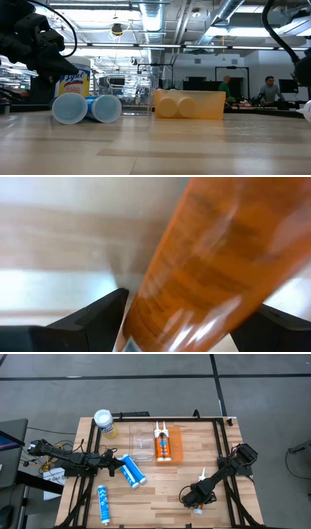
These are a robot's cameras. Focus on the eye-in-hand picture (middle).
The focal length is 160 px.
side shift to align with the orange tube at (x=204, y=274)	right by 0.9 cm
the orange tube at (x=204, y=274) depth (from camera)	6.2 cm
